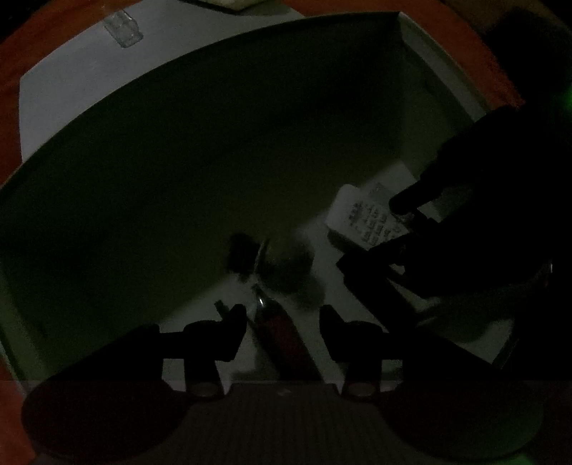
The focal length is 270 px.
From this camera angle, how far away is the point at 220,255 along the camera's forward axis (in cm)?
22.8

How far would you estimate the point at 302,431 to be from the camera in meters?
0.044

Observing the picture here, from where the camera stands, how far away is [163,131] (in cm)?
15.9

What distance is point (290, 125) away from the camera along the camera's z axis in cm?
25.8

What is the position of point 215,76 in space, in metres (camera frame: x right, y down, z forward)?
(-0.035, -0.097, 0.142)

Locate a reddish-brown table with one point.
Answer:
(46, 32)

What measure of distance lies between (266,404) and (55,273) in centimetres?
22.2

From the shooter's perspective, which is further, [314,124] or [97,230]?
[314,124]

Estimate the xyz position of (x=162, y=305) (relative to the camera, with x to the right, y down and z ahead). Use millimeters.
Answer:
(-93, 58, 214)

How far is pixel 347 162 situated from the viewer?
260 millimetres

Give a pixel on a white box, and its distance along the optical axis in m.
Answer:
(443, 68), 0.149 m

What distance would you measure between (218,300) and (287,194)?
0.367ft

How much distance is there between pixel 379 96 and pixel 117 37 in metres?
0.315

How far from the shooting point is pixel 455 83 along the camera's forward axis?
149mm

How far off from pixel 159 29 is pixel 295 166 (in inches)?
9.36

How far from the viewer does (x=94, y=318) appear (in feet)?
0.639

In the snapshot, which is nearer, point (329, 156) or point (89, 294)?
point (89, 294)

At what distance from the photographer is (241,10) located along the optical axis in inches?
9.70
